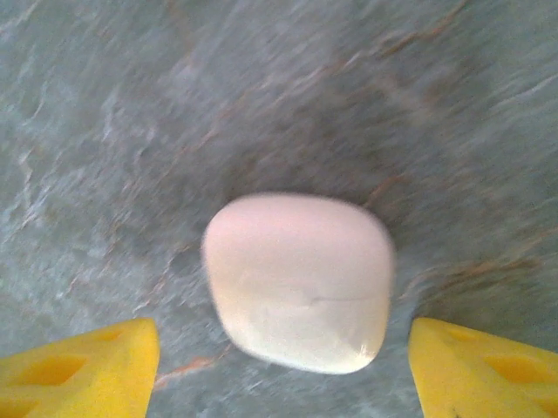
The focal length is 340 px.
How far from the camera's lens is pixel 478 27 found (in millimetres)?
60

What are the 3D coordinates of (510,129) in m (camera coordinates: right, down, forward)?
(0.044, -0.015, 0.065)

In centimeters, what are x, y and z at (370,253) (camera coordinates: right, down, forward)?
(1.9, 1.0, 7.3)

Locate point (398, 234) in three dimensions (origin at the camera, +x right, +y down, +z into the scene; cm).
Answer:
(2.8, 0.7, 8.3)

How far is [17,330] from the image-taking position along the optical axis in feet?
0.567

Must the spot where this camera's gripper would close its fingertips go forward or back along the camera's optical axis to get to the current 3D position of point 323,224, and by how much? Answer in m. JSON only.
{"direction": "back", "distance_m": 0.019}

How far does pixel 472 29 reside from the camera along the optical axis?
0.199 ft

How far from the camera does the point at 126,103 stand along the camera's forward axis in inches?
3.58

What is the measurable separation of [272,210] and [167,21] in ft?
0.163

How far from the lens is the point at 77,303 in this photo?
5.64 inches

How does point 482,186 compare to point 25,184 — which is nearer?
point 482,186

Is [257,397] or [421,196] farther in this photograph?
[257,397]

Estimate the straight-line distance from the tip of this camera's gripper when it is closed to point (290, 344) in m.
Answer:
0.016

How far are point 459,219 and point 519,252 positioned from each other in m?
0.015

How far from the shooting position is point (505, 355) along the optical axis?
0.070m

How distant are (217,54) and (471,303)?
0.282 feet

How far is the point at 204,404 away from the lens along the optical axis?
14.7cm

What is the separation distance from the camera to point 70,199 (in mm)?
115

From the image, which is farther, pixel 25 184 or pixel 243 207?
pixel 25 184

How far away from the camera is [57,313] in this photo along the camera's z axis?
0.501ft

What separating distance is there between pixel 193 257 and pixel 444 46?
8.7 centimetres

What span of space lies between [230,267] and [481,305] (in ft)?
0.205

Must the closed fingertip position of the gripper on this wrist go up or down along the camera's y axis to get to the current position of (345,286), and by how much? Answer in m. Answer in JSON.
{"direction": "up", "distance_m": 0.018}

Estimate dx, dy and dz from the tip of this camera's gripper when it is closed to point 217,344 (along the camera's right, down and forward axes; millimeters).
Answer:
(-24, 16, 31)
